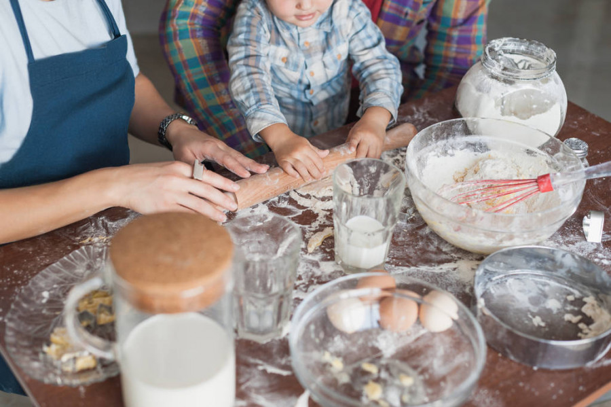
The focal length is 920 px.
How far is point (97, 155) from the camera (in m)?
1.383
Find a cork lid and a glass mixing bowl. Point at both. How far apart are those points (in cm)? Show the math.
Cork lid: pixel (172, 261), depth: about 91.4 cm
Glass mixing bowl: pixel (459, 160), depth: about 133.0 cm
Gap in the image plane: about 37.7 cm
Depth gap = 133.0 - 91.4 = 41.6 cm
Distance = sqrt(gap in the image plane^2 + depth gap^2) = sqrt(37.7^2 + 41.6^2) = 56.1 cm
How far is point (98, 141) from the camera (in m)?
1.373
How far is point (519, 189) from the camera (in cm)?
120.6
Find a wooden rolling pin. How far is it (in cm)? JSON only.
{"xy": [289, 183], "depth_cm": 129.5}
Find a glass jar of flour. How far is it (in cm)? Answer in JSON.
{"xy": [515, 85], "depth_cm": 135.1}
